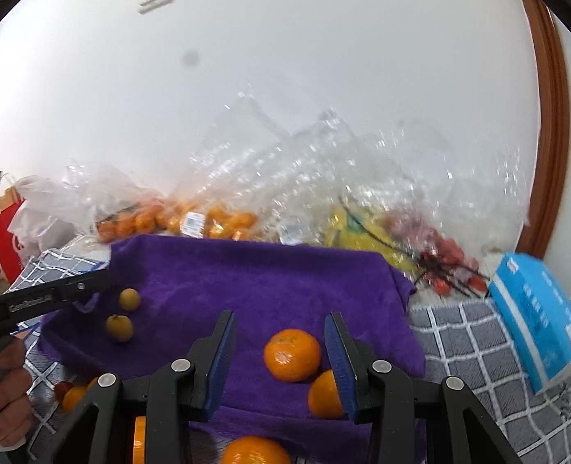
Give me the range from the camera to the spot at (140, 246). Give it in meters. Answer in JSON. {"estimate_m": 0.310}
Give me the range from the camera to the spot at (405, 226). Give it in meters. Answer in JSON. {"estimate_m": 0.290}
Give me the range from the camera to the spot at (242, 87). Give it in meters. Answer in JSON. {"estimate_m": 0.371}
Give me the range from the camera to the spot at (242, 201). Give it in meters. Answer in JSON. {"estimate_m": 0.379}
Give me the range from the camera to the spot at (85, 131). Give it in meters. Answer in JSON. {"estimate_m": 0.441}
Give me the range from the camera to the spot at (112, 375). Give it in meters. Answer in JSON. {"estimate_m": 0.059}
